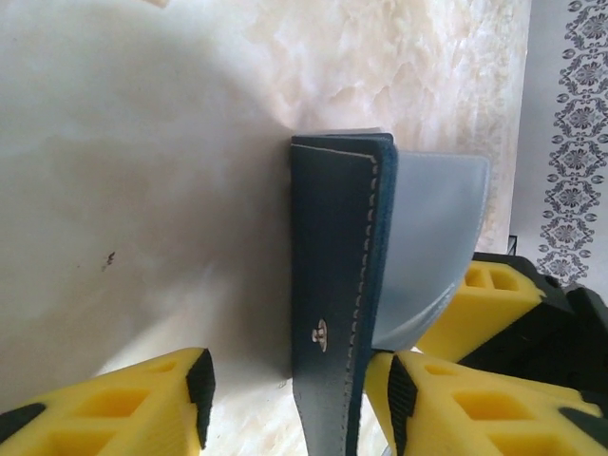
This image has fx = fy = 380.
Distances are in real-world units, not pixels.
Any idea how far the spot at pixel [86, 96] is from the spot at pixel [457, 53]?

Around 278 millimeters.

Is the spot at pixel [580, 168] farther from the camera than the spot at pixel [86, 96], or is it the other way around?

The spot at pixel [580, 168].

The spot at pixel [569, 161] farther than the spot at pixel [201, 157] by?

Around 442 millimeters.

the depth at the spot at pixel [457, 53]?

Around 280 millimeters.

